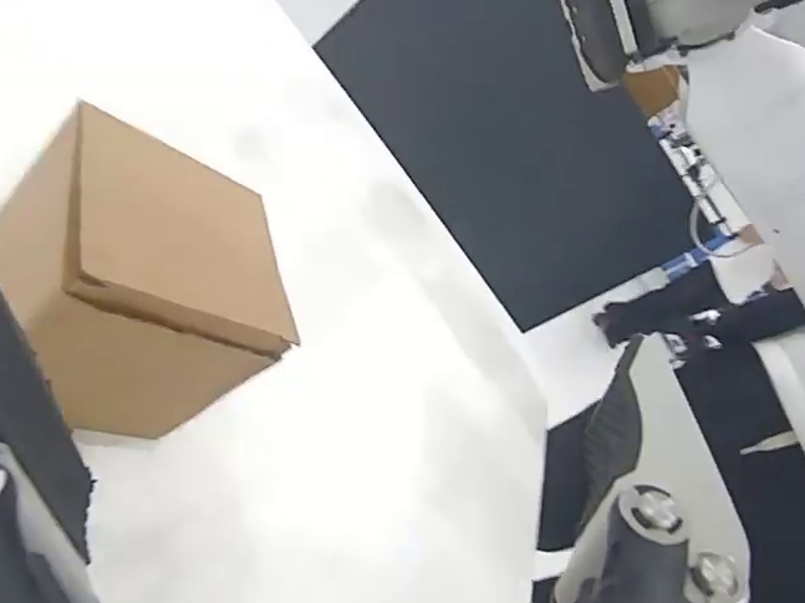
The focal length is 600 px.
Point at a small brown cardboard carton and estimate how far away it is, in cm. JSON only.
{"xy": [134, 264], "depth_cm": 17.2}
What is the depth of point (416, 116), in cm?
114.8
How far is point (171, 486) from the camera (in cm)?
24.8
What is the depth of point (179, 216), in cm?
20.0
